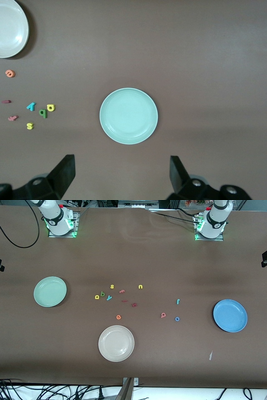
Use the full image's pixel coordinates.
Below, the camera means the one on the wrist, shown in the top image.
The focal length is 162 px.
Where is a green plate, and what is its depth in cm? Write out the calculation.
Position in the image: (128, 116)
Edge pixels: (99, 116), (157, 116)
Size in the image = 157 - 99 = 58 px
True size ~ 20.0 cm
Distance from the camera = focal length * true size / size in the image = 162 * 20.0 / 58 = 55.9 cm
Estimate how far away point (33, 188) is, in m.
0.099
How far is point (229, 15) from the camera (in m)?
0.500
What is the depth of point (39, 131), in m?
0.605
